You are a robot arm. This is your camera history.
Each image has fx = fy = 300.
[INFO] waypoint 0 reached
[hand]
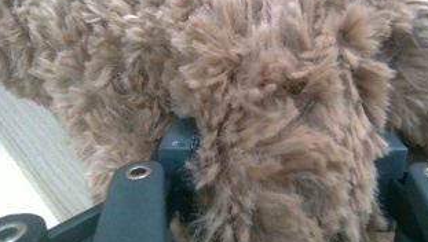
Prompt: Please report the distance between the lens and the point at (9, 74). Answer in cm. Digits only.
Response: 13.0

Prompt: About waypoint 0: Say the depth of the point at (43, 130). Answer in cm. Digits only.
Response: 18.3

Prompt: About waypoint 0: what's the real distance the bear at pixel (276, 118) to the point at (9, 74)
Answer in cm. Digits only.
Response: 11.7

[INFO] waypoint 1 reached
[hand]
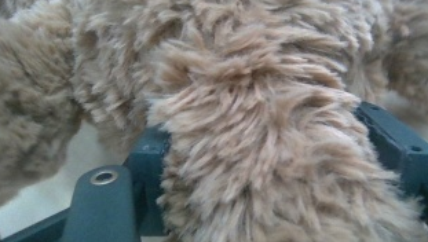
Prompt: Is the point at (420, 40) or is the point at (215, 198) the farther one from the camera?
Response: point at (420, 40)

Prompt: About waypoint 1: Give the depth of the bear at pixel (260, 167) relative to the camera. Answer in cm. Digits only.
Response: 6.9

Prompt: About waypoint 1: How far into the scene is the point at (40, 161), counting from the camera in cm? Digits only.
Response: 10.6

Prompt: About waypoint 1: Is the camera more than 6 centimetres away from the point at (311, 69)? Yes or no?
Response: Yes.

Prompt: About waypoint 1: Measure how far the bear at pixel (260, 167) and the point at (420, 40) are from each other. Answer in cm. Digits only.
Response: 8.7

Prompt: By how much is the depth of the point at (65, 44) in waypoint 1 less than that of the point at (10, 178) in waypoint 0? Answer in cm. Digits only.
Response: 4.8

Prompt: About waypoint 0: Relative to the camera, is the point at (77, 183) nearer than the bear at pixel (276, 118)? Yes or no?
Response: No.

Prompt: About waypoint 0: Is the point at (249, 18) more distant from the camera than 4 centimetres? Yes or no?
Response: Yes.

